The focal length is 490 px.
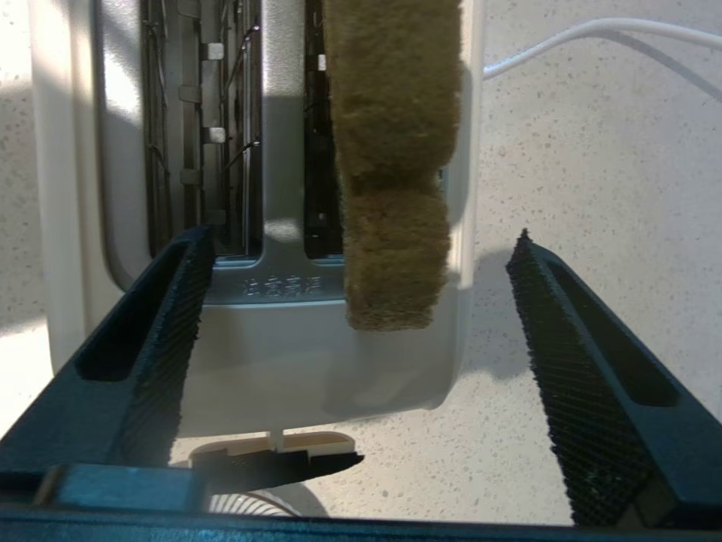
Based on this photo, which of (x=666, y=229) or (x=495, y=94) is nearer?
(x=495, y=94)

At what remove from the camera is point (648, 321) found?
0.407 m

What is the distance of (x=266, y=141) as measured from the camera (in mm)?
134

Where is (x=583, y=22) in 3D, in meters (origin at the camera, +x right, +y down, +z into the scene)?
(0.153, -0.172, 0.353)

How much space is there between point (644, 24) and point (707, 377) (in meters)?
0.289

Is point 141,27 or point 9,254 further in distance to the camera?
point 9,254

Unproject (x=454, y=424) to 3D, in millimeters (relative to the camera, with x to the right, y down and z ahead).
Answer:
(65, 109, 352)

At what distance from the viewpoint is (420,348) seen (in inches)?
5.95

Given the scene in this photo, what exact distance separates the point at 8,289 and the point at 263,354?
7.89 inches

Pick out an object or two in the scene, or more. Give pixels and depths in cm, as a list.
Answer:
- toaster (285, 339): 13.7 cm

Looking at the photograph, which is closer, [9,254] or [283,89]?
[283,89]

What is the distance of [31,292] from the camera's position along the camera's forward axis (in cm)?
25.4

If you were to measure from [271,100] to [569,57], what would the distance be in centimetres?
29.6

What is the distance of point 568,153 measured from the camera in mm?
362

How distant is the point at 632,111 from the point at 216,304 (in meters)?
0.366

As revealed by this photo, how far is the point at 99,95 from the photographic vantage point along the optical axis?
114 mm

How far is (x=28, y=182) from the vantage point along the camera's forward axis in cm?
24.9

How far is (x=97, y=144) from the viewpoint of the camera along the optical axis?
0.114 m
